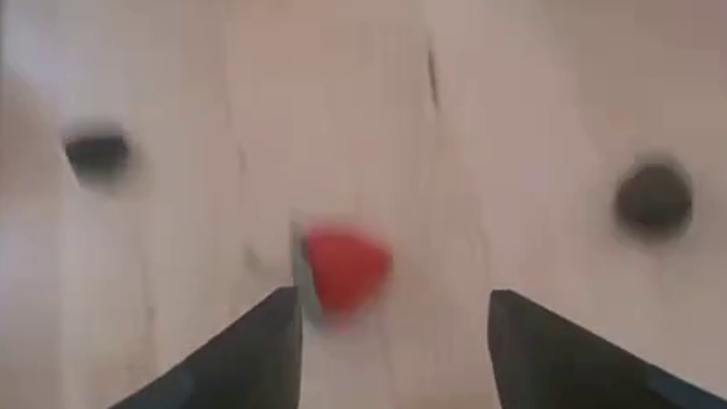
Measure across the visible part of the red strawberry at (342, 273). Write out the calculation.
Actual size ≈ 3.7 cm
Endpoints: (342, 224), (342, 322)
Size in pixels = 322 − 224 = 98 px
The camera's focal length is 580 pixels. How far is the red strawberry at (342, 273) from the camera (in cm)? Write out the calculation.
Distance from the camera = focal length × actual size / size in pixels = 580 × 3.7 / 98 = 21.9 cm
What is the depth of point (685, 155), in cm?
19.9
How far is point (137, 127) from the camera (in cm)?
27.7
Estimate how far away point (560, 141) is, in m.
0.214
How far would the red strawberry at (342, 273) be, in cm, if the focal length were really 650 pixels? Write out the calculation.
Distance from the camera = focal length × actual size / size in pixels = 650 × 3.7 / 98 = 24.5 cm
